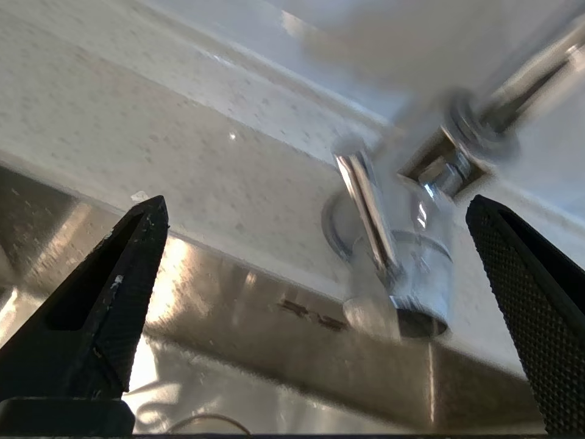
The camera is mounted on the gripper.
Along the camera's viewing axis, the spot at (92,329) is 2.9in out.
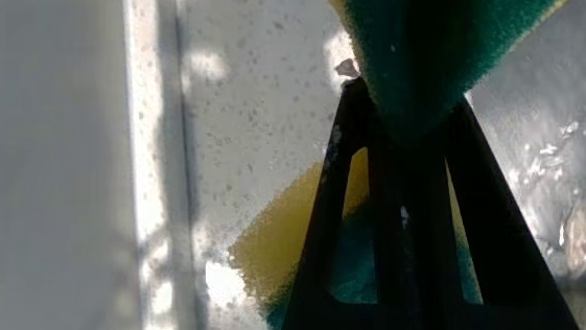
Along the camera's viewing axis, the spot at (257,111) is 14.7in out.
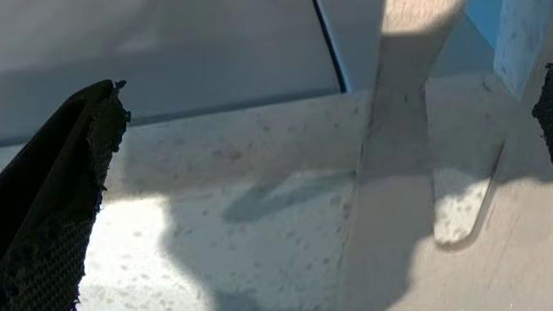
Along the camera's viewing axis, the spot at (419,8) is 5.7in out.
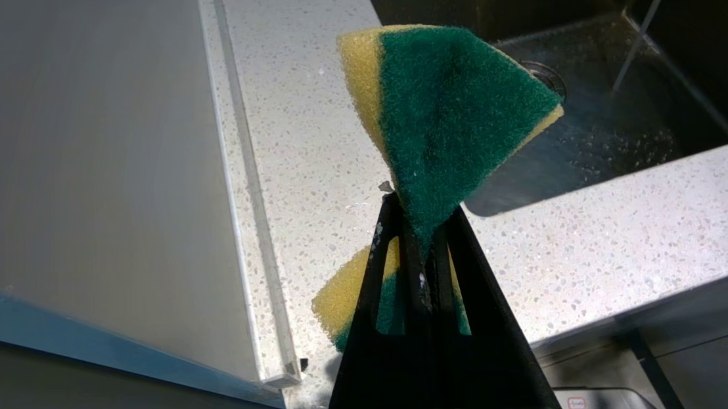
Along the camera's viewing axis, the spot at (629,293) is 11.6in out.
